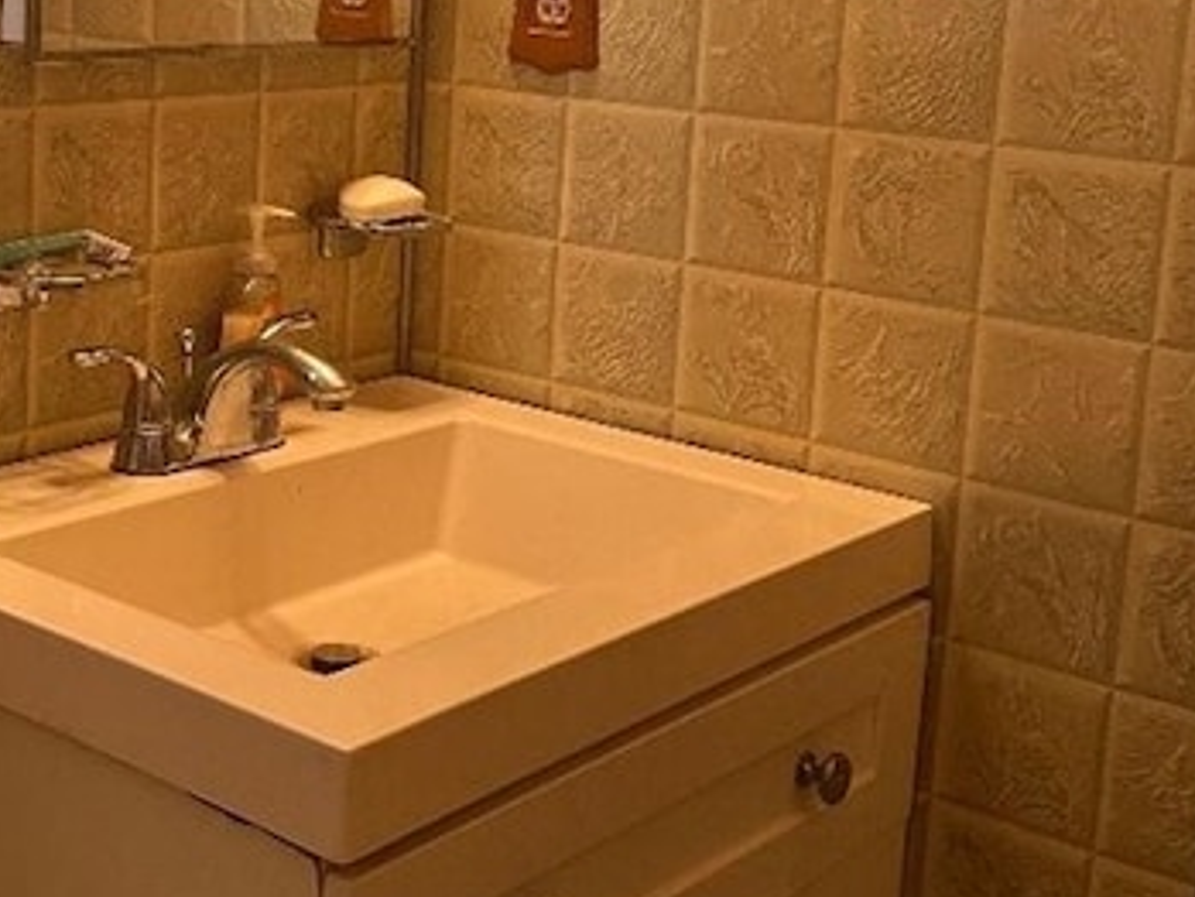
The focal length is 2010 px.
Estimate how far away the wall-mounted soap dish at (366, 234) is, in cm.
171.6
